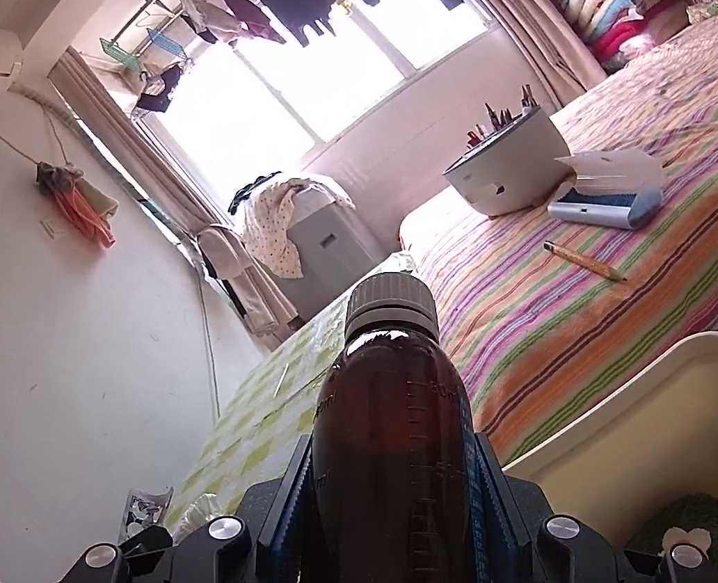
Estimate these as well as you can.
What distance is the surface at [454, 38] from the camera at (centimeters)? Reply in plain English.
The z-distance from the camera to the surface at [454, 38] is 249.8 centimeters.
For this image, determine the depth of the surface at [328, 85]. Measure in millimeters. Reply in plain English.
The surface at [328, 85] is at a depth of 2626 millimeters.
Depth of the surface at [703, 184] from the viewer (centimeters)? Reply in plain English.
The estimated depth of the surface at [703, 184] from the camera is 28.2 centimeters.
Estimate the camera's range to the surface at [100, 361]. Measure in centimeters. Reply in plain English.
In this image, the depth of the surface at [100, 361] is roughly 102.4 centimeters.
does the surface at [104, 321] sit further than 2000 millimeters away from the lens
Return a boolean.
False
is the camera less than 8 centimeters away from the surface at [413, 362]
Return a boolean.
False
